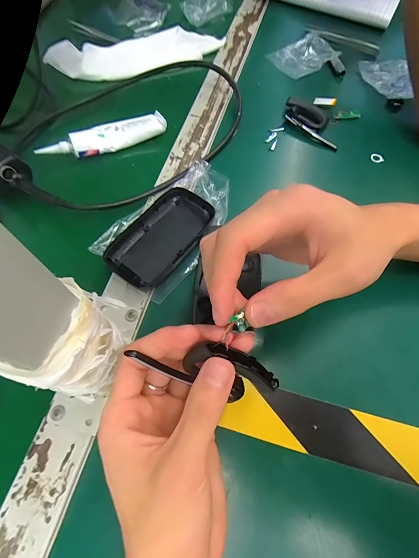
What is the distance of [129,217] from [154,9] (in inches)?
15.66

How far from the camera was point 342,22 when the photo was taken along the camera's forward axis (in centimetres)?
46.1

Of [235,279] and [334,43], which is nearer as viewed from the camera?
[235,279]

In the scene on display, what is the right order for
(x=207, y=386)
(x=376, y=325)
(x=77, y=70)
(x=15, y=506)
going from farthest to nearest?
(x=77, y=70), (x=376, y=325), (x=15, y=506), (x=207, y=386)

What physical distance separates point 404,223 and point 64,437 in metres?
0.278

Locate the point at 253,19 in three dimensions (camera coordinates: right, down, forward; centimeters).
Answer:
(6.8, -40.3, 46.2)

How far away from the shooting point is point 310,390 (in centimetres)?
23.6

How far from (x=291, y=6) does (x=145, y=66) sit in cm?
28.7

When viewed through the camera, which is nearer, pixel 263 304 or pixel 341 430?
pixel 263 304

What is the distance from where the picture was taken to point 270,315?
0.162 meters

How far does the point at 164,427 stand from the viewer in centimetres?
18.6

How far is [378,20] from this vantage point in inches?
17.52

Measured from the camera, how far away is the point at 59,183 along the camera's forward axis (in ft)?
1.096

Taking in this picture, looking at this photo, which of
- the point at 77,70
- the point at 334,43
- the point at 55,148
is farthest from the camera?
the point at 334,43

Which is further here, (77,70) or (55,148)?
(77,70)

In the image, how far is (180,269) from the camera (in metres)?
0.271

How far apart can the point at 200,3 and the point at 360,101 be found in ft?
0.988

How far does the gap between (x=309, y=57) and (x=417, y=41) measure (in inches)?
5.34

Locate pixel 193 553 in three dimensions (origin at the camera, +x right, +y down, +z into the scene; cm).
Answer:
(-0.8, 13.0, 14.1)

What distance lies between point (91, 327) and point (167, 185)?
19.7 centimetres

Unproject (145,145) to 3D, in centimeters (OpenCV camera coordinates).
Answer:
(-7.7, -15.9, 35.5)

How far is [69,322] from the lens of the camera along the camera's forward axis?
0.143 metres

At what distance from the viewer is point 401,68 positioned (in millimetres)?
402
